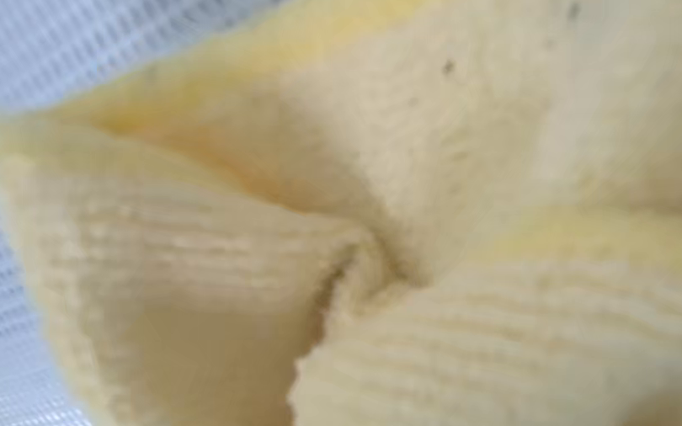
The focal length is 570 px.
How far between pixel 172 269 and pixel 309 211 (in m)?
0.018

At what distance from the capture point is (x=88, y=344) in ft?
0.221

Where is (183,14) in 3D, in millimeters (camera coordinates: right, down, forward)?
(-20, -25, 87)

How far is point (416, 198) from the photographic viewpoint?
7.0 cm

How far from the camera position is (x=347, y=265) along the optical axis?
0.236ft

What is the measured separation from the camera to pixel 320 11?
71 mm

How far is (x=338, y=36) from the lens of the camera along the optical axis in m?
0.070

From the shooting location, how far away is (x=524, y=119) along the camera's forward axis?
0.062m

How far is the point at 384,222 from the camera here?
0.239 ft

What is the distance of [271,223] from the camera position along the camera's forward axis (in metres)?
0.070

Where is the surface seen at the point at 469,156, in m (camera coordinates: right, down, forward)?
(0.015, -0.006, 0.066)

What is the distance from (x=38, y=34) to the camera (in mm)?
101

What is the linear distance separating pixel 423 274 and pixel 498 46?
27 mm

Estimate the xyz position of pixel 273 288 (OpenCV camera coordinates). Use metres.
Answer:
(-0.008, 0.009, 0.071)

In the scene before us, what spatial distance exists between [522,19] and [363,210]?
0.029 m
